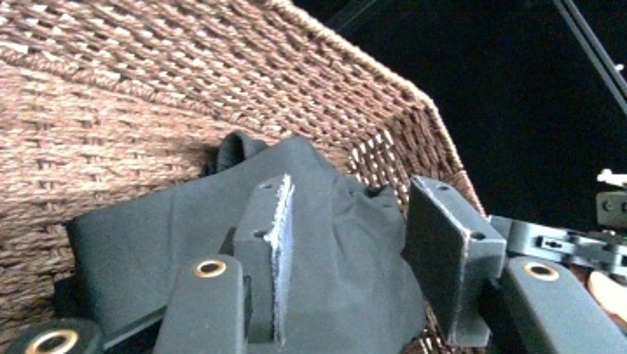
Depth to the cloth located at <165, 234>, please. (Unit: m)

0.181

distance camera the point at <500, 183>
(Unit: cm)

126.7

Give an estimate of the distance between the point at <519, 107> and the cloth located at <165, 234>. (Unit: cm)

130.7

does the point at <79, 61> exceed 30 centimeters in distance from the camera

no

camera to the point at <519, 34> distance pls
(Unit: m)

1.224

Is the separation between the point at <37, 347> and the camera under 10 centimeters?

yes

